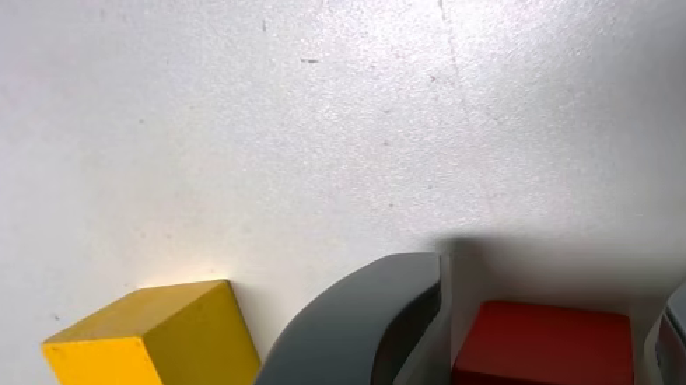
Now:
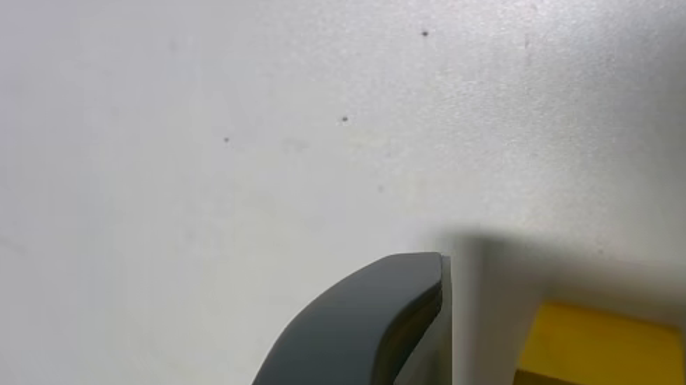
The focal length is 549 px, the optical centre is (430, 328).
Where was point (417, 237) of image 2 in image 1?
[35, 286]
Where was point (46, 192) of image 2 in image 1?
out of view
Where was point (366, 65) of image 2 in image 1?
out of view
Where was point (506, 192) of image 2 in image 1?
[58, 232]
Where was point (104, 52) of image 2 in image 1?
out of view
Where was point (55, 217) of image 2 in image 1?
out of view
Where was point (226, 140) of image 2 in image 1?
out of view
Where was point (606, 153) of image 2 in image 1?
[89, 181]
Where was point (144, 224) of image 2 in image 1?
out of view
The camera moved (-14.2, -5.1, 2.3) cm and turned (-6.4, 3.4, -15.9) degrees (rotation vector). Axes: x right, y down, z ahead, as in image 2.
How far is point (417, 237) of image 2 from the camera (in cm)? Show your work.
Match in image 1: (35, 286)
Lens distortion: small
With the camera's turn undone = (35, 286) rotated by (6.4, -3.4, 15.9) degrees = (10, 101)
Disparity in x = 10 − 417 = -407 px
Pixels from centre = 10 − 430 = -420 px
Depth = (focal length × move right − pixels from centre × move ahead) / disparity = (549 × (-14.2) − (-420) × 2.3) / (-407) = (-7795.8 − (-966)) / (-407) = -6829.8 / (-407) = 16.8 cm
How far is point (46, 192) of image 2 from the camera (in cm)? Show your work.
Match in image 1: out of view, so can't triangulate
Depth ≈ 21.2 cm
